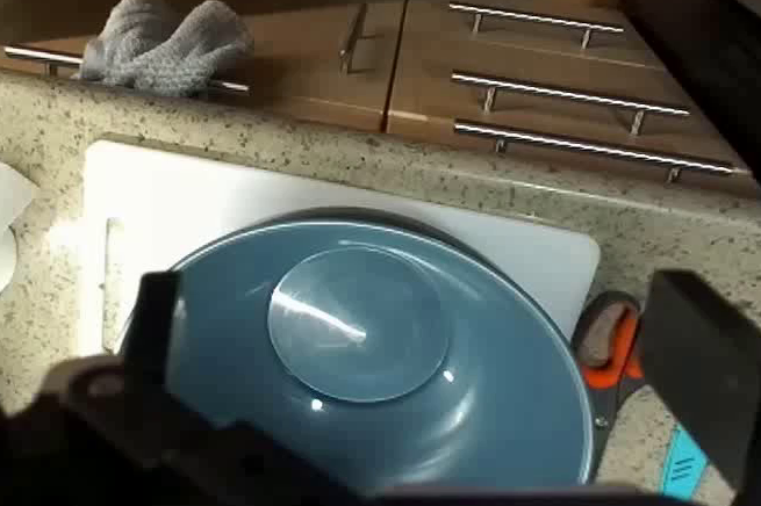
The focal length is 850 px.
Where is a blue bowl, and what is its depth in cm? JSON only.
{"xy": [360, 342], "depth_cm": 63.6}
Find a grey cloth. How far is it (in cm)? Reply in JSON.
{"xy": [158, 52], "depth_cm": 66.6}
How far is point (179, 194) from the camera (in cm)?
61.8
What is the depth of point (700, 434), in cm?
14.1
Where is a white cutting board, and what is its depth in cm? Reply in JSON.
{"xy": [169, 201], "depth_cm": 62.3}
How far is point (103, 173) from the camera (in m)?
0.623
